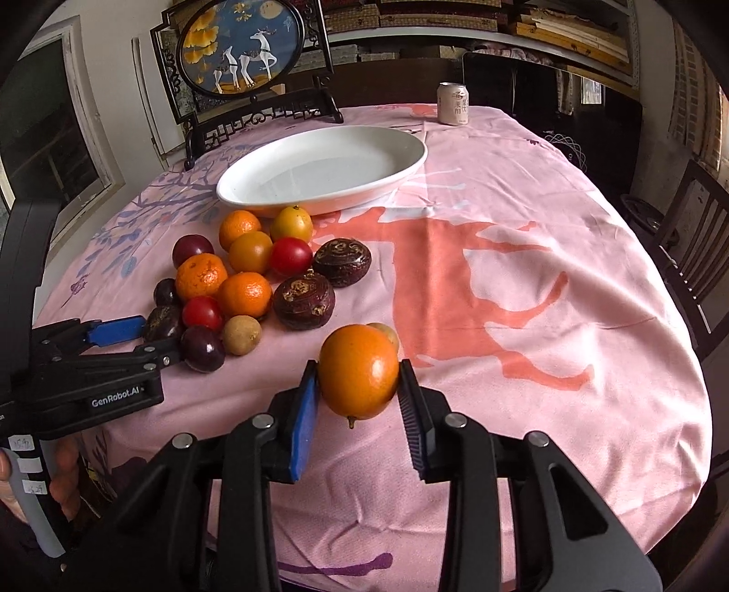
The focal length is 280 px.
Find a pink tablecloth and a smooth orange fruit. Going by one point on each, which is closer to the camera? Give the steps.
Pink tablecloth: pixel (524, 283), depth ≈ 17.4 cm
Smooth orange fruit: pixel (359, 371), depth ≈ 10.1 cm
Comparison: 10.1 < 17.4
Answer: smooth orange fruit
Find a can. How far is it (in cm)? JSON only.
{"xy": [452, 104], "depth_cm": 43.3}
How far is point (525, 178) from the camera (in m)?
0.279
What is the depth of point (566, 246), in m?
0.194
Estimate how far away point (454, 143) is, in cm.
37.0
